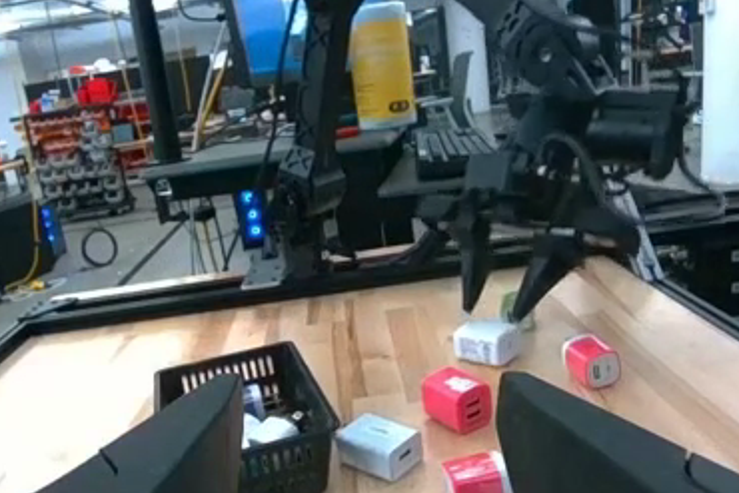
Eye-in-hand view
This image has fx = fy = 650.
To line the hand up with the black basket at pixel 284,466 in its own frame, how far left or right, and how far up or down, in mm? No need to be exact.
left 29 / down 182
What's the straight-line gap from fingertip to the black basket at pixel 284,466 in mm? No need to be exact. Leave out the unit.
298
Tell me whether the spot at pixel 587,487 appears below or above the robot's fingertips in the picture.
below
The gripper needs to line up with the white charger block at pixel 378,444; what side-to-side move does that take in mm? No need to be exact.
right 30
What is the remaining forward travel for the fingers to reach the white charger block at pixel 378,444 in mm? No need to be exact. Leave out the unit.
262
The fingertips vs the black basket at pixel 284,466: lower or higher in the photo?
higher
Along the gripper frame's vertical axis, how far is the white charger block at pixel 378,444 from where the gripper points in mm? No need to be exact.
down 185
